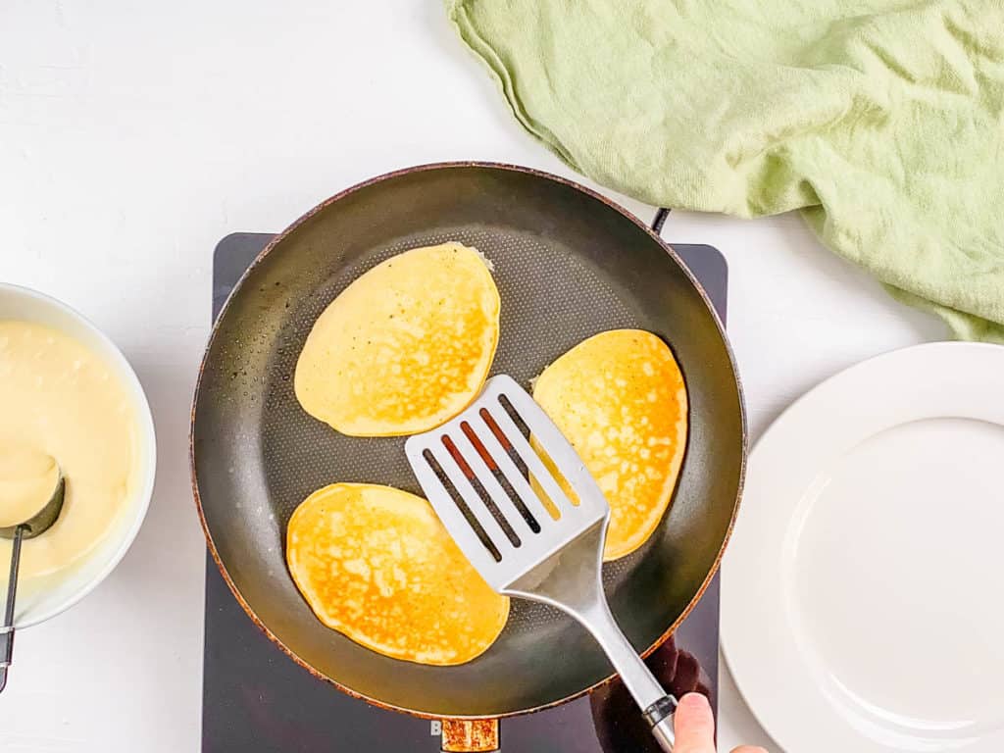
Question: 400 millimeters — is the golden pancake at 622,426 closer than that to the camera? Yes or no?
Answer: no

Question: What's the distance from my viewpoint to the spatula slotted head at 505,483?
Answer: around 759 millimeters

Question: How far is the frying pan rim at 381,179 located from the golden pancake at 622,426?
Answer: around 178 millimeters

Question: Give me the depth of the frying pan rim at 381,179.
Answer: around 733 millimeters

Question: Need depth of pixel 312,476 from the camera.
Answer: around 773 millimeters

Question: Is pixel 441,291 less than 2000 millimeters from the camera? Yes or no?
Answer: yes

